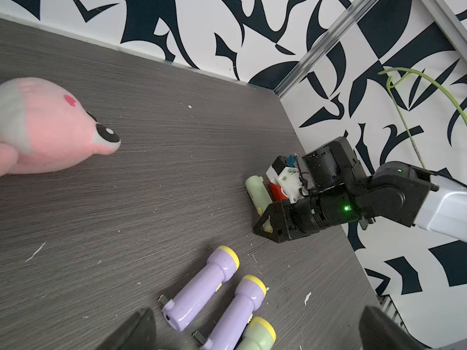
Q: how far are the fingertips from the purple flashlight at pixel (182,308)? Measure in centimeters.
Approximately 24.6 centimetres
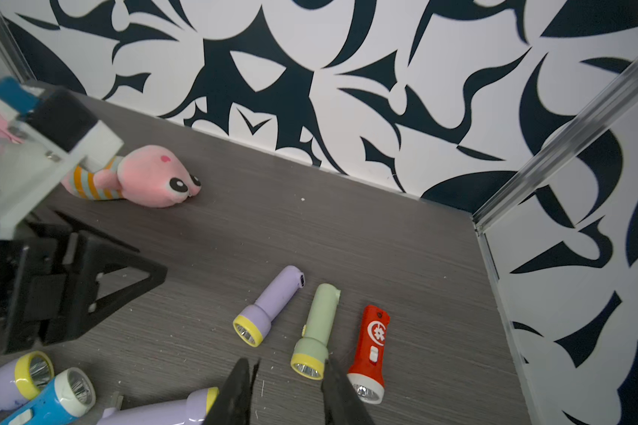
Q: how far are the fingertips from the red flashlight at pixel (365,371)? Measure in centimeters.
Approximately 25.9 centimetres
